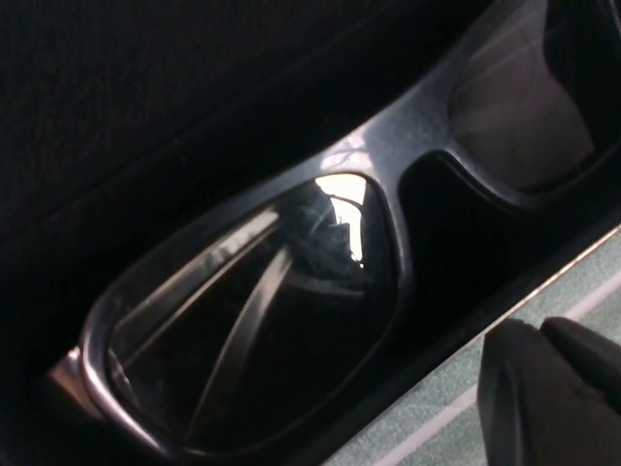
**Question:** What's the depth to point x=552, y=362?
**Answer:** 93 millimeters.

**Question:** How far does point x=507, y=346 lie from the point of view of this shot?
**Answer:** 101 millimeters.

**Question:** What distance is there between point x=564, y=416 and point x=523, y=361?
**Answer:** 16 millimeters.

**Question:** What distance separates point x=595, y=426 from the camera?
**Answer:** 75 millimeters.

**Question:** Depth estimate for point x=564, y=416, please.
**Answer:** 78 millimeters.

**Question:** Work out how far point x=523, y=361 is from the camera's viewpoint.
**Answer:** 94 millimeters.

